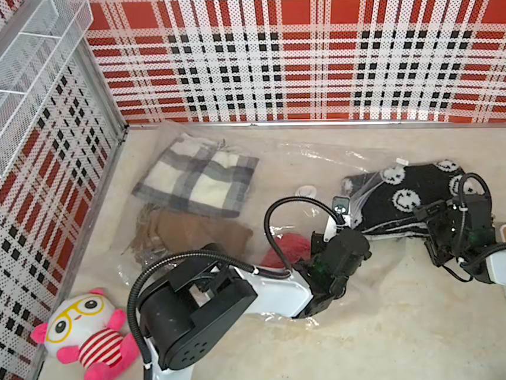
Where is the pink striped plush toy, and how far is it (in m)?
(85, 329), 0.790 m
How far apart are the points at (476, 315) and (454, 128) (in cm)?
56.6
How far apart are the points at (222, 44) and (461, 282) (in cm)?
77.3
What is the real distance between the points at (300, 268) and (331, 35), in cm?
61.1
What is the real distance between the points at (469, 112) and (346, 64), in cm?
39.9
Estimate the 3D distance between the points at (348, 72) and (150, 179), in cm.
58.2
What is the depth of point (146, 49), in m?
1.084
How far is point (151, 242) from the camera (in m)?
0.933
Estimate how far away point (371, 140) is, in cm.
121.0
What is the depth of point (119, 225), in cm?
97.6
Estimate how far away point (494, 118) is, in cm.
126.0
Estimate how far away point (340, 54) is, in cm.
111.9
